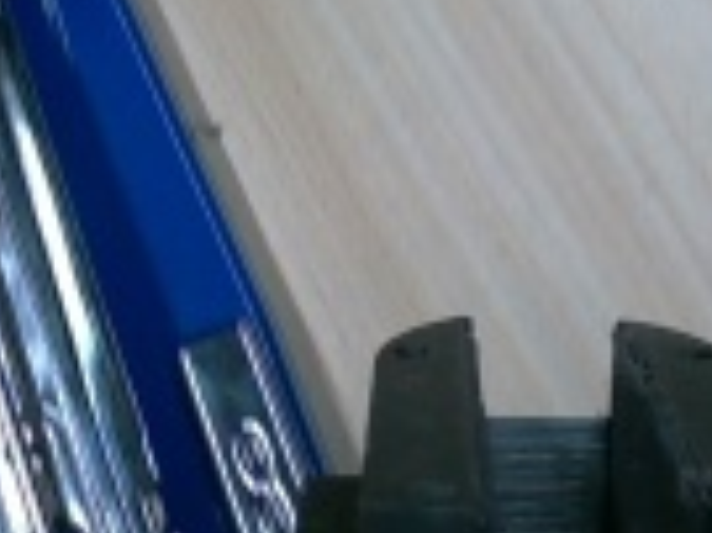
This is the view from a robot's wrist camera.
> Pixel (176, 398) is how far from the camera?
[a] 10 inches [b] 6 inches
b
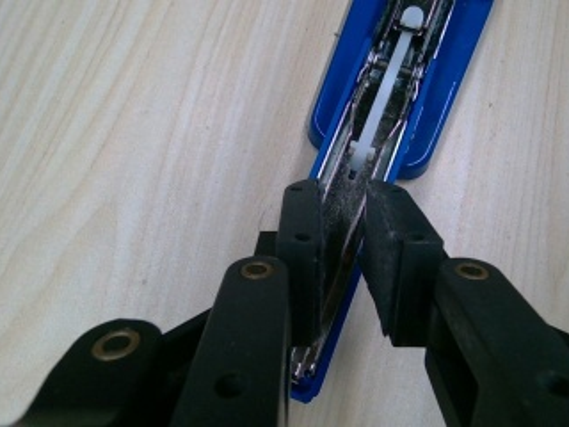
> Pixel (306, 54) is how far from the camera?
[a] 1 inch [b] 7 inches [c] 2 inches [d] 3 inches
b
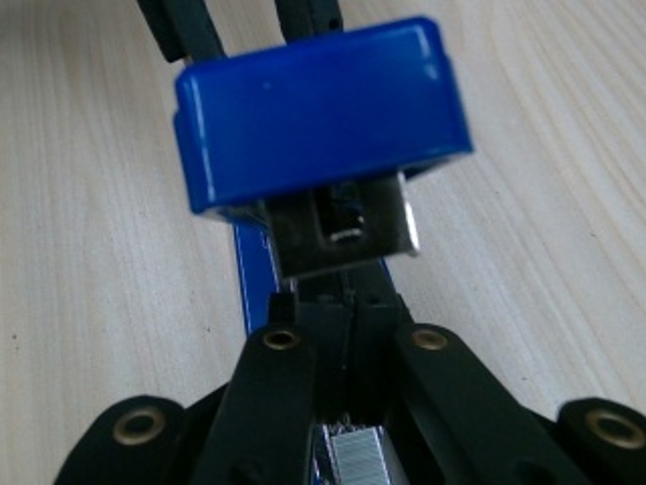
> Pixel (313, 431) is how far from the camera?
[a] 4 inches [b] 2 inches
b
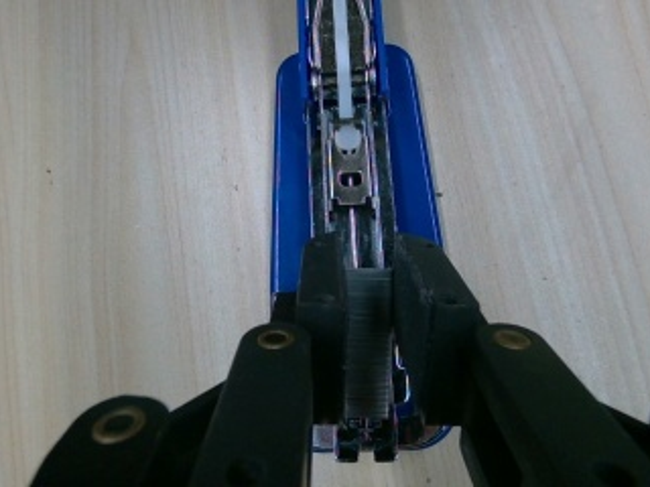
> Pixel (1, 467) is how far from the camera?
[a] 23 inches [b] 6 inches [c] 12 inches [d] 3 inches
b
